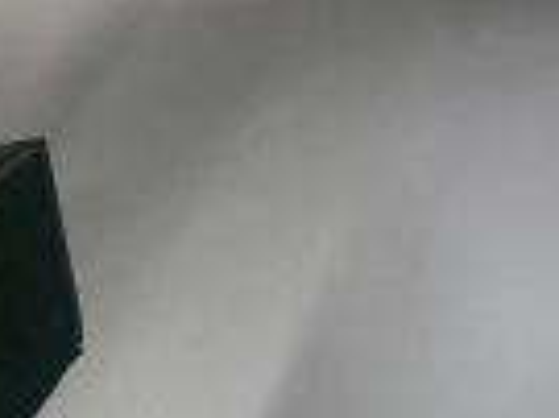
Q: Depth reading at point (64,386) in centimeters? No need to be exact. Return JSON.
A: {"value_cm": 14}
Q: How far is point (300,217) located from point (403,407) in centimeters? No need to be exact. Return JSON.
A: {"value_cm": 4}
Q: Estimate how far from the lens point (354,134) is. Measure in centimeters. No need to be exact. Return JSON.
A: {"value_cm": 15}
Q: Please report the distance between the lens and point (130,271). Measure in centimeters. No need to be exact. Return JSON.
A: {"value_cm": 15}
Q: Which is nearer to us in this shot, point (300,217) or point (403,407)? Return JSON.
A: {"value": "point (403,407)"}
